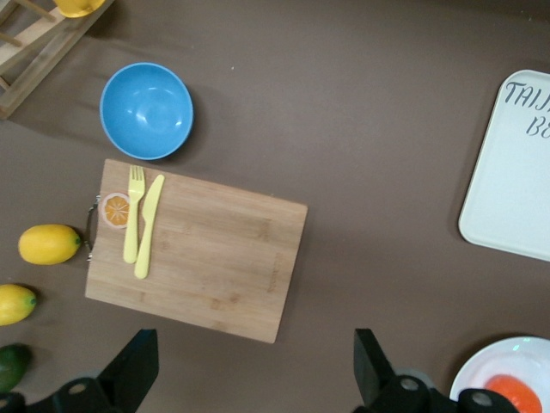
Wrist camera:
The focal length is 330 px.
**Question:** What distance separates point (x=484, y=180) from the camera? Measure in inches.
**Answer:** 20.1 in

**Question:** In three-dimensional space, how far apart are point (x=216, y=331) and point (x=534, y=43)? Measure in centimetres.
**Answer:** 66.1 cm

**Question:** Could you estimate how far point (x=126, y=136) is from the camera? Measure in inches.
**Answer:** 19.7 in

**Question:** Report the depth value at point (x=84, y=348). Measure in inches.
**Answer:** 22.8 in

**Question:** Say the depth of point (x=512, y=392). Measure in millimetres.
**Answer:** 540 mm

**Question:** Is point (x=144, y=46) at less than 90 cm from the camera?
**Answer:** yes

